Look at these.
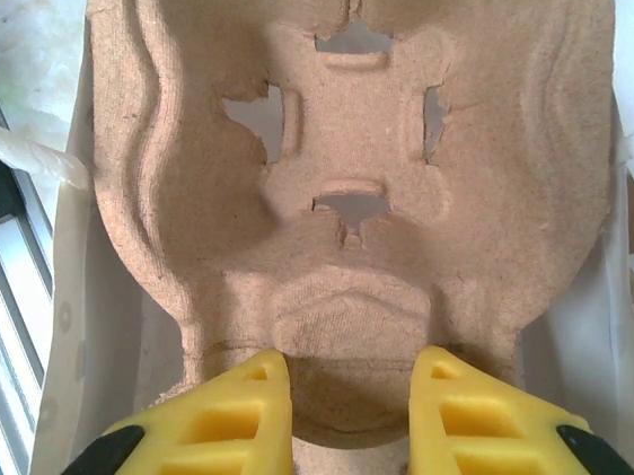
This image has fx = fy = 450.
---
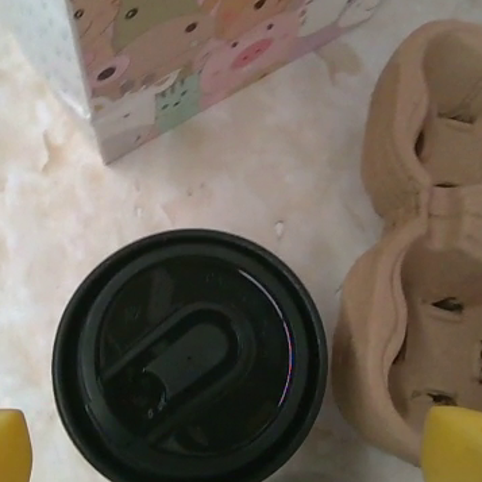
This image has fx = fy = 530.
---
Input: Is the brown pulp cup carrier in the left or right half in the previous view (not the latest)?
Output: Right
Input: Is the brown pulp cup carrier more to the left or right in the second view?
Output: Right
